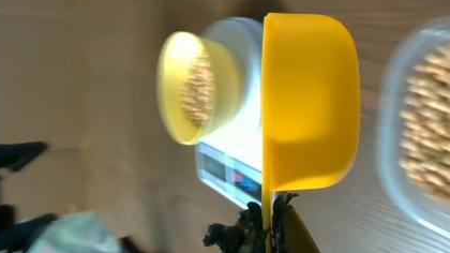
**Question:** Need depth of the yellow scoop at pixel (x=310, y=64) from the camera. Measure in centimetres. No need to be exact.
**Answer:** approx. 10 cm

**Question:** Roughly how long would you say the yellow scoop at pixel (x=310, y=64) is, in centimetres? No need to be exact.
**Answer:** approx. 5 cm

